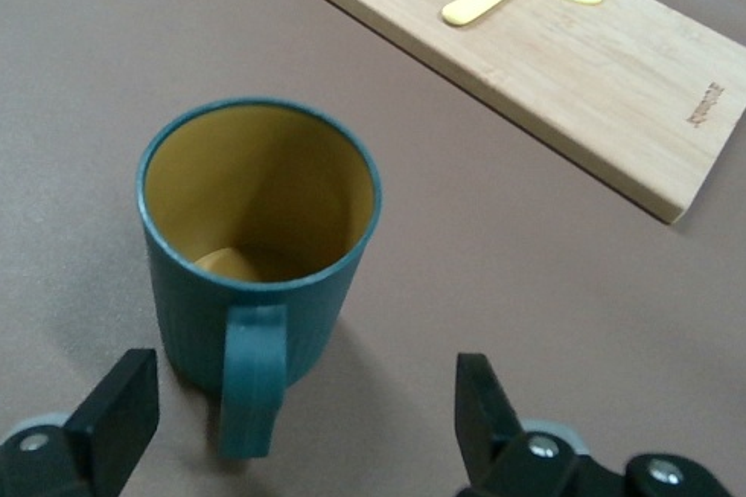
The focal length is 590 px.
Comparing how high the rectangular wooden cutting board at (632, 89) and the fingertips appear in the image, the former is higher.
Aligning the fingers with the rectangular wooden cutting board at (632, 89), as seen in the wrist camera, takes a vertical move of 0.096 metres up.
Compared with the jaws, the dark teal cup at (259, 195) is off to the left.
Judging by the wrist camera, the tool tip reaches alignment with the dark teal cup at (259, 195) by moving up.
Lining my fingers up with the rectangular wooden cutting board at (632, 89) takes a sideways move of 0.216 metres right.
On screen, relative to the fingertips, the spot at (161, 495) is lower.
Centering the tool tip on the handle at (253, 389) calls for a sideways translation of 0.016 metres left.
